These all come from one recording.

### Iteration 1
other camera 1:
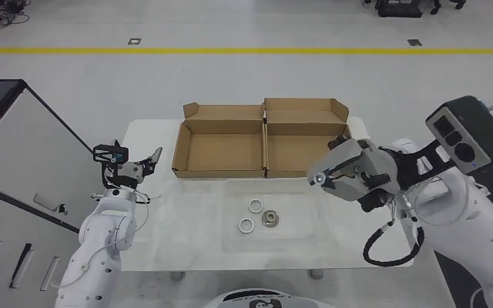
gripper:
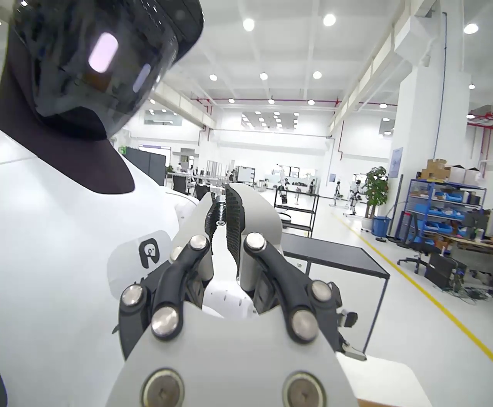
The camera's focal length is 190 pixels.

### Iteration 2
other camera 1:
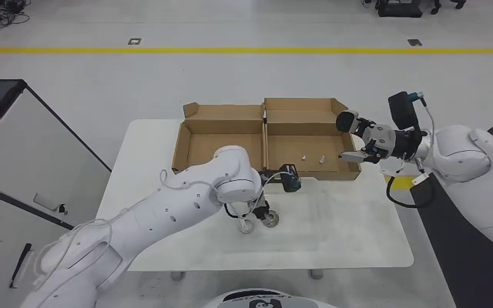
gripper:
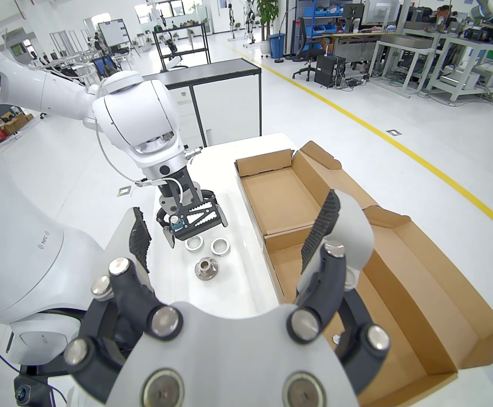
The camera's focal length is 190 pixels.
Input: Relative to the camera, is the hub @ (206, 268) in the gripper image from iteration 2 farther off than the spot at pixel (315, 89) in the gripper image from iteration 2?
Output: No
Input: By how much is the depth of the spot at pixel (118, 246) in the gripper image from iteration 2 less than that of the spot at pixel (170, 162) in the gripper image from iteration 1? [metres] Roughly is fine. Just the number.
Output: 6.8
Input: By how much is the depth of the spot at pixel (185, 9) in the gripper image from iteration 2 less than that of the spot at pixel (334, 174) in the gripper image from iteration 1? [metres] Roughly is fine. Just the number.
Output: 2.5
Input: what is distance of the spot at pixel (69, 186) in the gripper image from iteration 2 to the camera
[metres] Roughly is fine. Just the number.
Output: 1.9
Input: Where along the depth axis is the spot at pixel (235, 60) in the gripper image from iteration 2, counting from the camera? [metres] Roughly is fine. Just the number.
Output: 1.1
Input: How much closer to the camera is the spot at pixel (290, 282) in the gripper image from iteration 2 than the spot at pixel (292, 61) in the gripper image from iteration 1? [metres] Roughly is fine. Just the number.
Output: 4.7
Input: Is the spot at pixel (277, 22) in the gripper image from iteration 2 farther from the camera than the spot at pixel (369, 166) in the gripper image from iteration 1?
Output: No
